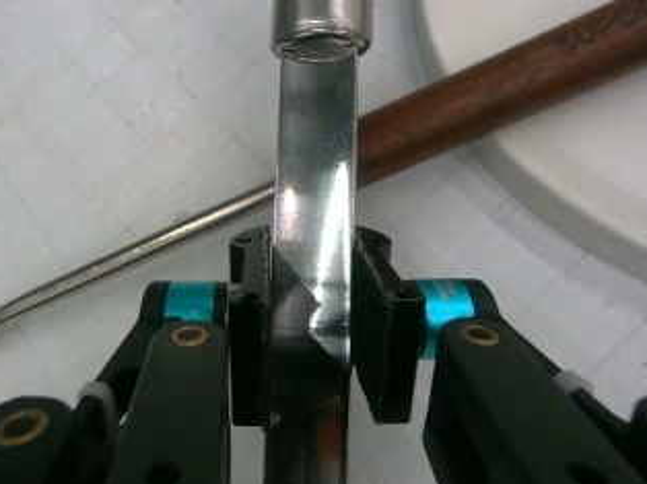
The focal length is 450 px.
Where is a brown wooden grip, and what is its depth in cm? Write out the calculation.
Location: (633, 31)
Opposite edges: (508, 50), (536, 112)
Size in pixels = sqrt((536 - 508)^2 + (112 - 50)^2) = 68 px
Actual size: about 1.6 cm
Distance = focal length * actual size / size in pixels = 450 * 1.6 / 68 = 10.6 cm
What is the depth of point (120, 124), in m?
0.163
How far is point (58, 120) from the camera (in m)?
0.171
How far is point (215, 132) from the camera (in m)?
0.153
